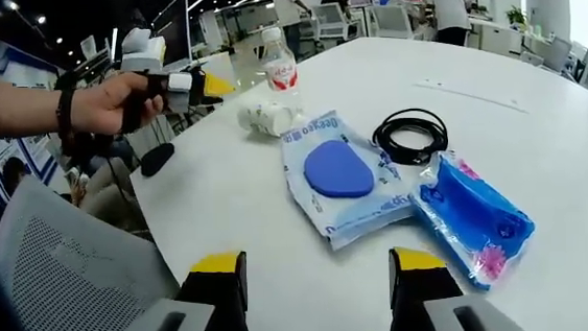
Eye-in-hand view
Query: Which way, left or right, should you tell someone standing behind the camera and facing the same way to turn so the blue tissue pack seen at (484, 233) is straight ahead?
[1] left [2] right
Result: 2
Query: If this photo were mirrored by mistake, on which side of the blue tissue pack would the cup appear, right or left?
[1] left [2] right
Result: 2
Query: If the robot collected items in top-down order as shown in the photo, which of the cup or the blue tissue pack would be collected earlier?
[1] the blue tissue pack [2] the cup
Result: 2
Query: Suppose you tipped the photo onto its side so its top edge faced right. Which of the cup or the blue tissue pack would sit nearer the right edge?
[1] the blue tissue pack [2] the cup
Result: 2
